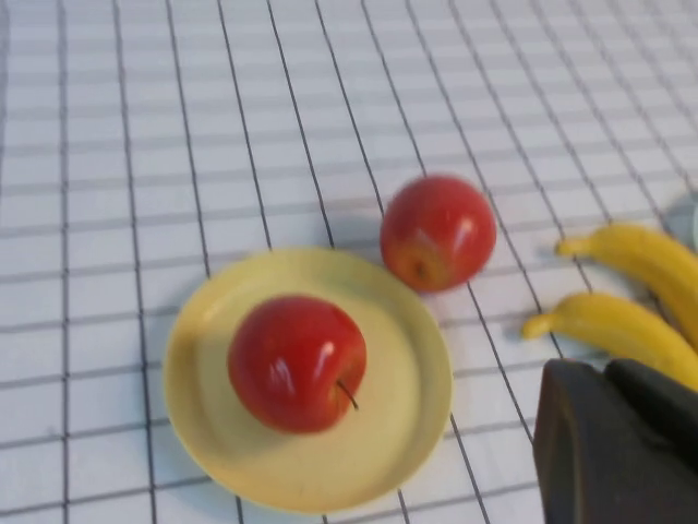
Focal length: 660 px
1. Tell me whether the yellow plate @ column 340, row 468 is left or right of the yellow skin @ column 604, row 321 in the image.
left
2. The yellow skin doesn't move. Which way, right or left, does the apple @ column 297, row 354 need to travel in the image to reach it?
right
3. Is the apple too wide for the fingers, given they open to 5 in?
no
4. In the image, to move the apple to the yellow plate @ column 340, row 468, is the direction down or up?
down
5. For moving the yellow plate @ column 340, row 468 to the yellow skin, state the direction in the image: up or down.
up
